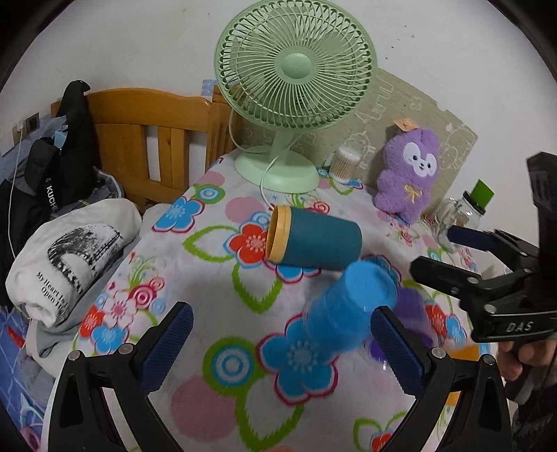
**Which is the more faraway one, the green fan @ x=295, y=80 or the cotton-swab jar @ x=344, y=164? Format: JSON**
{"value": "cotton-swab jar"}

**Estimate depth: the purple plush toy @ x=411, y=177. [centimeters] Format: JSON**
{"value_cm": 36.4}

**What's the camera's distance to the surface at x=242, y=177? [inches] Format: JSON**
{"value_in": 14.8}

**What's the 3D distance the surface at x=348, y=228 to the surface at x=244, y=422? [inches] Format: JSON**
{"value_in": 9.2}

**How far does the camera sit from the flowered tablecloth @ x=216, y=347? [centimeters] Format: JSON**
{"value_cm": 17.2}

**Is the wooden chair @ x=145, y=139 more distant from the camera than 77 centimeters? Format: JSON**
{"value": false}

